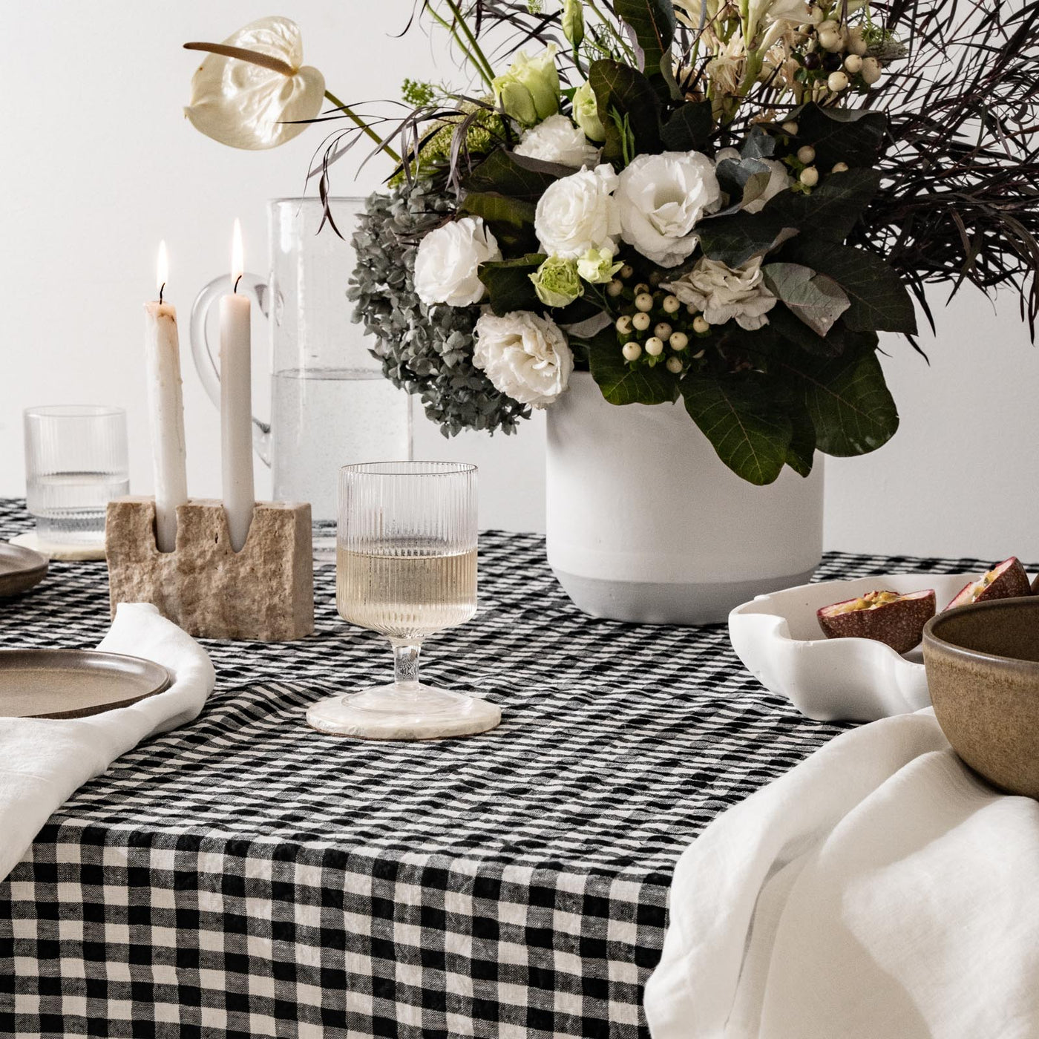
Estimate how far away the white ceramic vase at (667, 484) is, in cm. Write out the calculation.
Endpoints: (545, 496), (822, 496)
True size ≈ 18.3 cm
Size in the image = 822 - 545 = 277 px
Focal length ≈ 3700 px
Depth = focal length · true size / size in the image = 3700 · 18.3 / 277 = 244.4 cm
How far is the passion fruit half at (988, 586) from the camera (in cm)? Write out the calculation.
Endpoints: (946, 606), (1031, 592)
True size ≈ 5.2 cm
Size in the image = √((1031 - 946)² + (606 - 592)²) = 86 px
Depth = focal length · true size / size in the image = 3700 · 5.2 / 86 = 223.7 cm
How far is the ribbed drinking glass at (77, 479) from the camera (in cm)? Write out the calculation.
Endpoints: (76, 405), (76, 548)
True size ≈ 10.4 cm
Size in the image = 548 - 405 = 143 px
Depth = focal length · true size / size in the image = 3700 · 10.4 / 143 = 269.1 cm
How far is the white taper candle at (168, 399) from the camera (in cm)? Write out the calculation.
Endpoints: (158, 247), (174, 551)
True size ≈ 20.2 cm
Size in the image = √((174 - 158)² + (551 - 247)²) = 304 px
Depth = focal length · true size / size in the image = 3700 · 20.2 / 304 = 245.9 cm
